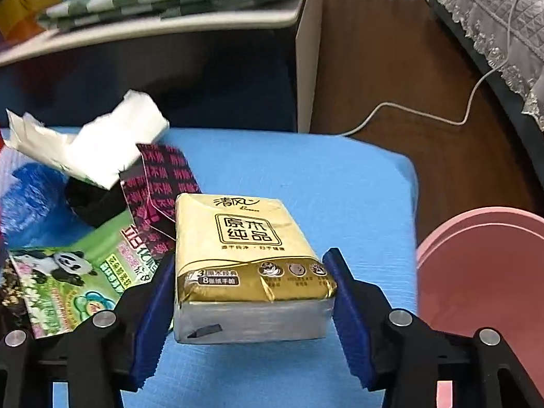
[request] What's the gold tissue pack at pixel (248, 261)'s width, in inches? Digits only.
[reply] 2.0
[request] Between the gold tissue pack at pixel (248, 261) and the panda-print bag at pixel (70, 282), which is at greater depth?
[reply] panda-print bag
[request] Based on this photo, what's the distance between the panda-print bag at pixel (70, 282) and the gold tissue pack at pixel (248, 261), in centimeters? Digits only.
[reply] 12.2
